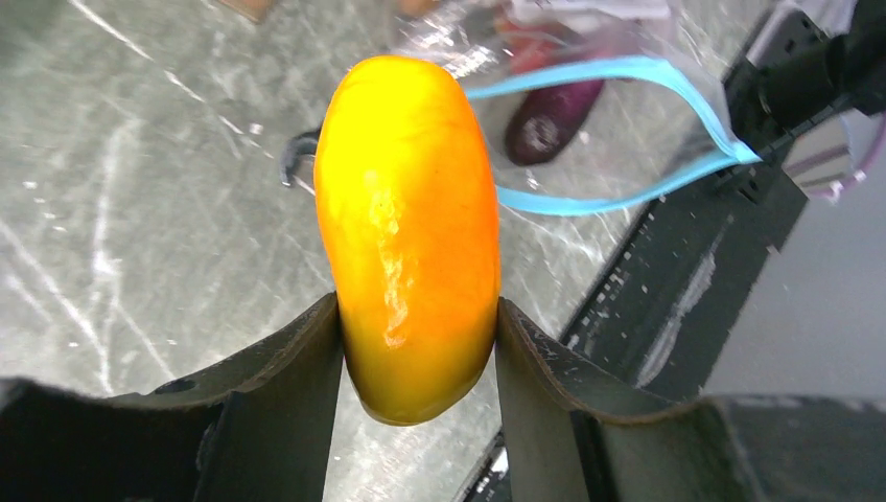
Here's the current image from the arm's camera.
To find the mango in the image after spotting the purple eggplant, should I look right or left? left
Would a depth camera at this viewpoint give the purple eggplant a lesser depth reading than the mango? no
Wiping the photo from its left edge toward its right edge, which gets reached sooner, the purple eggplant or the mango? the mango
